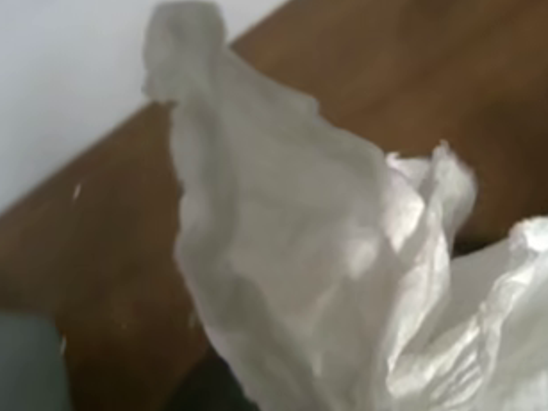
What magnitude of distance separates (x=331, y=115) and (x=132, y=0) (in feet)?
0.444

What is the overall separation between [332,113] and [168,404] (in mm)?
191

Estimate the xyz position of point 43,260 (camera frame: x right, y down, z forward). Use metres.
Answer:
(-0.162, 0.039, 0.443)

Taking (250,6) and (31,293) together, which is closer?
(250,6)

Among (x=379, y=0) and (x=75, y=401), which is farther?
(x=75, y=401)

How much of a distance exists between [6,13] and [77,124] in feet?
0.323

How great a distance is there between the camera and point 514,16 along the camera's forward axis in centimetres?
30.8

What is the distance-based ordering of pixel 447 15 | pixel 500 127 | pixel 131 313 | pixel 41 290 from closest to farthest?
pixel 500 127 < pixel 447 15 < pixel 131 313 < pixel 41 290

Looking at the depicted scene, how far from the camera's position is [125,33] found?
1.252ft

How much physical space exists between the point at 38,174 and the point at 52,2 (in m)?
0.152

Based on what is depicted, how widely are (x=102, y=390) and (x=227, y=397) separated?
99 mm

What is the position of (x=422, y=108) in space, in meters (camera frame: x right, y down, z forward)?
(0.085, -0.055, 0.322)

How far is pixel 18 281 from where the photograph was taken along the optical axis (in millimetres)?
450

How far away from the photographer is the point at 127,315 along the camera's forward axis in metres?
0.389

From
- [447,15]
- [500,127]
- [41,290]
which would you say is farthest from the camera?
[41,290]

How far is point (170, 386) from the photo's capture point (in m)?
0.353

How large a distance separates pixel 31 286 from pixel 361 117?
0.268 m

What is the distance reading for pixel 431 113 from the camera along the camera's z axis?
318 millimetres

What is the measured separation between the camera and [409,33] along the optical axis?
34.0 cm

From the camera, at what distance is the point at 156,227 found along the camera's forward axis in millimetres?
397

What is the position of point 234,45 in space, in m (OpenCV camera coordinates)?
(-0.025, -0.109, 0.408)

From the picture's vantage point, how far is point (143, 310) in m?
0.383

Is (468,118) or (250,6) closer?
(468,118)
